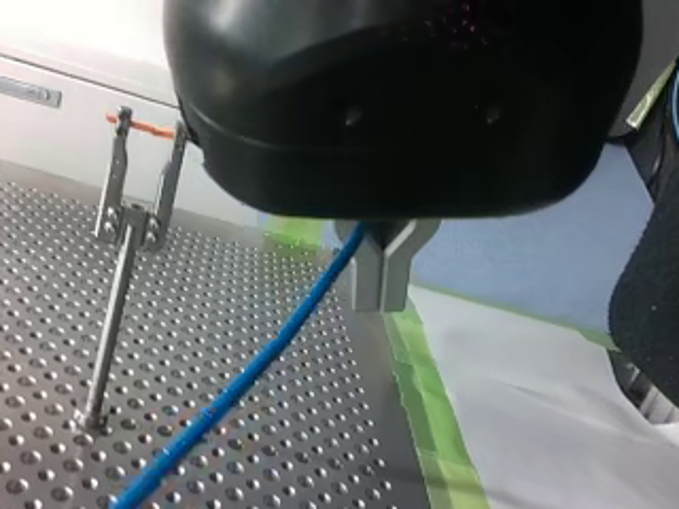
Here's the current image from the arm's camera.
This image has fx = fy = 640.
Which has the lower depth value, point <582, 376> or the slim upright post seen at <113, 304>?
I'd say the slim upright post seen at <113, 304>.
